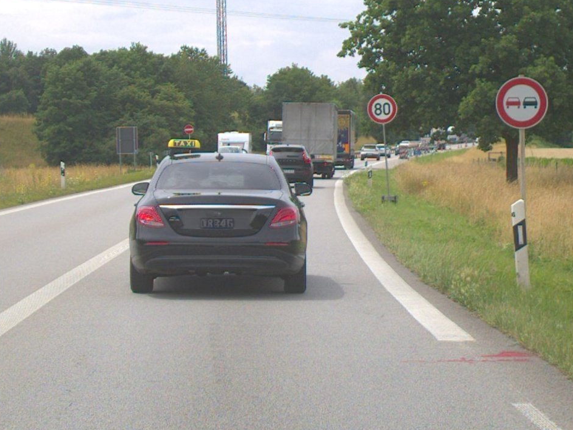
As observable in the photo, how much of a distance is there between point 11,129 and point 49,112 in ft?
3.54

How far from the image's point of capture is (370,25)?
248ft

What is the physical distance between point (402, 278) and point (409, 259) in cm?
377

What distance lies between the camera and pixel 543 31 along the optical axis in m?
72.6

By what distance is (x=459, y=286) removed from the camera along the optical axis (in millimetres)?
22197

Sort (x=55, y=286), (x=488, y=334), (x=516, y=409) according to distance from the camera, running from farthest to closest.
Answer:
(x=55, y=286), (x=488, y=334), (x=516, y=409)

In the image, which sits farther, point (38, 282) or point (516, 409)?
point (38, 282)

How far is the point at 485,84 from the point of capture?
73200mm

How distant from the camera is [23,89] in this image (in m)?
53.3

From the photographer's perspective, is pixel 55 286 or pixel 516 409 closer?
pixel 516 409

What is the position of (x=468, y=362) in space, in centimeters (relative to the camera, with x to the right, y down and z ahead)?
(127, 102, 1452)

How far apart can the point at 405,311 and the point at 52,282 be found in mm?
5524

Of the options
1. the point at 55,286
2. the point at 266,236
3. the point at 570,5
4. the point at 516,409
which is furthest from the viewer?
the point at 570,5

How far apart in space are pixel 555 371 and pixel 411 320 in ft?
13.7

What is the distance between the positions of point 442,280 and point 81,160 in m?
46.9

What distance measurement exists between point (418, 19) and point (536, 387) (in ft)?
208

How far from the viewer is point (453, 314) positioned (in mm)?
18737

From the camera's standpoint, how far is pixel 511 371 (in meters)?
13.9

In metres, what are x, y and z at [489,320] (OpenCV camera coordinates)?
(1.76, 0.91, 18.12)

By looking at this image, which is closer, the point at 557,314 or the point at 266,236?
the point at 557,314

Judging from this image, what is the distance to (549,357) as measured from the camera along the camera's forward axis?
14902 millimetres

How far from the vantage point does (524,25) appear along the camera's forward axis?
7311cm

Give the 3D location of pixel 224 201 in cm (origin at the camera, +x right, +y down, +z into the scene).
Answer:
(-60, -13, 1997)
